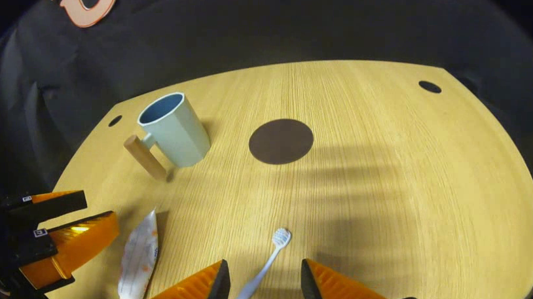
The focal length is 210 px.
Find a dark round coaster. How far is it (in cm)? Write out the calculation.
Position in the image: (281, 141)
Opposite edges: (250, 151), (312, 132)
Size in pixels = sqrt((312 - 250)^2 + (151 - 132)^2) = 65 px
Real size ≈ 9.2 cm
Depth = focal length * real size / size in pixels = 210 * 9.2 / 65 = 29.7 cm
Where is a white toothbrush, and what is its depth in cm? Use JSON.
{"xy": [254, 279], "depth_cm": 18.3}
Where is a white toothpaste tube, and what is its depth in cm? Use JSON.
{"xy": [139, 256], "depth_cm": 19.6}
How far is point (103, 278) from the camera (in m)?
0.208
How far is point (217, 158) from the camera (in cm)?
29.8
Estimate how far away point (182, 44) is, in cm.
40.6
